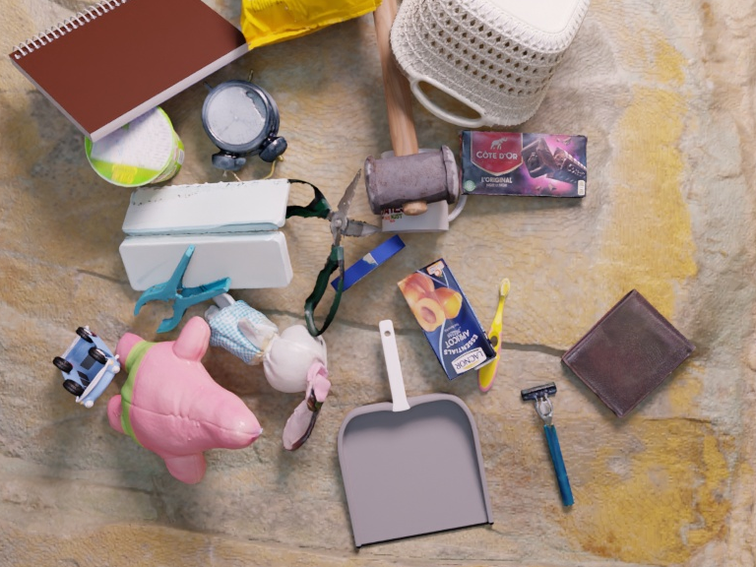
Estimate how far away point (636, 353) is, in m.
1.03
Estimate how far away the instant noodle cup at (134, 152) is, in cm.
102.2
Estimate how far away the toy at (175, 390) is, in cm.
99.8
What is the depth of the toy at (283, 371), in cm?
103.8
